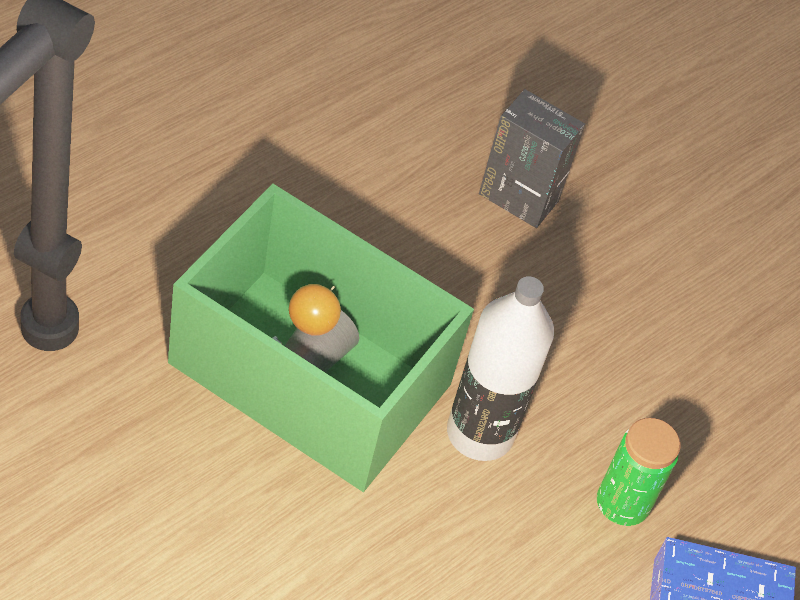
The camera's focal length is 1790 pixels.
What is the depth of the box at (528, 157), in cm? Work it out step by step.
True size ≈ 10.8 cm
Edges: (492, 145), (568, 171)
Size in pixels = √((568 − 492)² + (171 − 145)²) = 80 px
Depth = focal length × true size / size in pixels = 1790 × 10.8 / 80 = 241.7 cm
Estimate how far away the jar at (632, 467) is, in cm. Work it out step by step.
True size ≈ 6.7 cm
Edges: (613, 458), (664, 484)
Size in pixels = √((664 − 613)² + (484 − 458)²) = 57 px
Depth = focal length × true size / size in pixels = 1790 × 6.7 / 57 = 210.4 cm
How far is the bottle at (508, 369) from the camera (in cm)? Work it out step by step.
True size ≈ 8.6 cm
Edges: (468, 355), (536, 380)
Size in pixels = √((536 − 468)² + (380 − 355)²) = 72 px
Depth = focal length × true size / size in pixels = 1790 × 8.6 / 72 = 213.8 cm
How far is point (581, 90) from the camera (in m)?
2.631
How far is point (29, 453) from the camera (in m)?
2.154
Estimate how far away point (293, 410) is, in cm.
215.4
